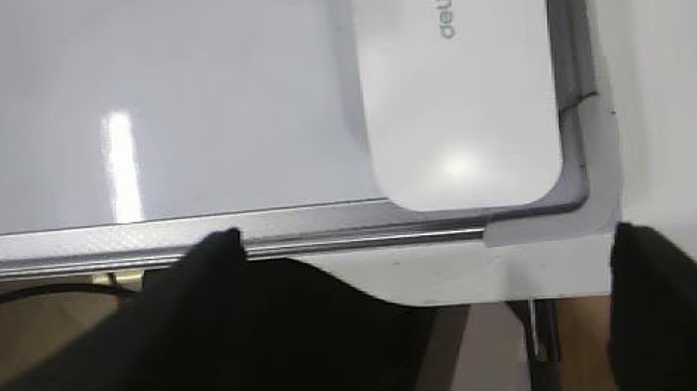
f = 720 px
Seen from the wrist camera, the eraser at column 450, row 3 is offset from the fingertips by 1.1 cm to the right.
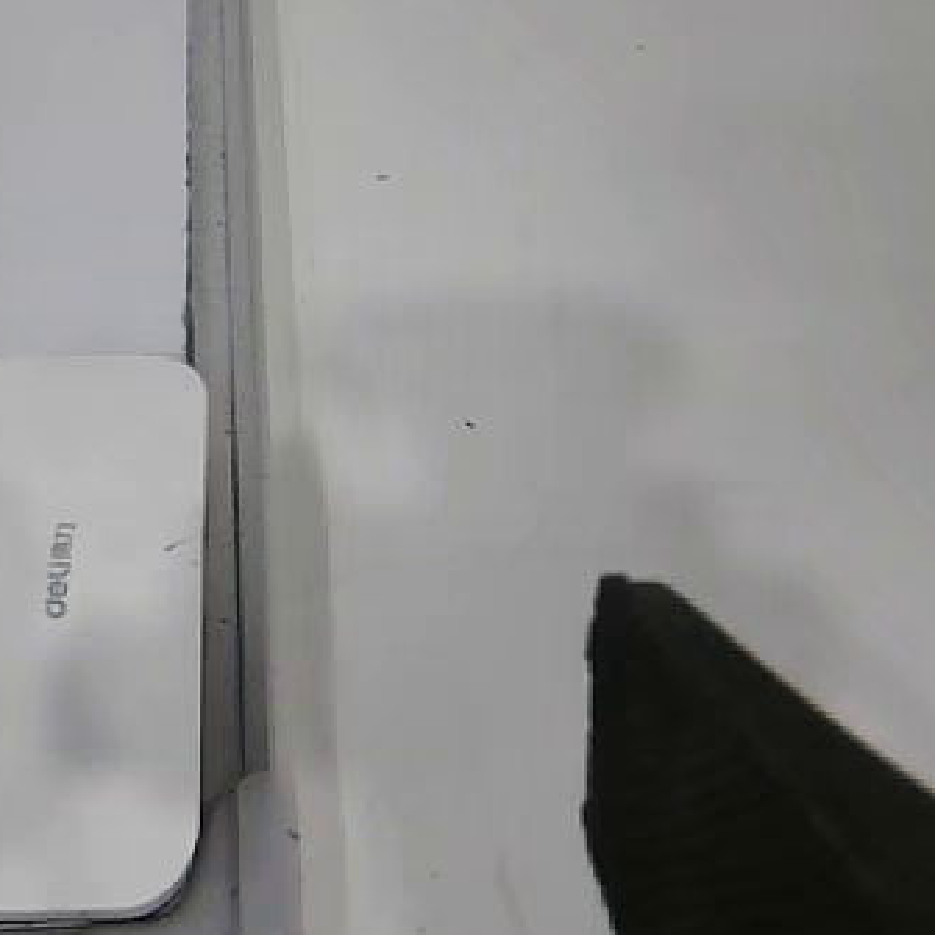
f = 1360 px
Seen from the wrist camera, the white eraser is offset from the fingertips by 4.0 cm to the left.
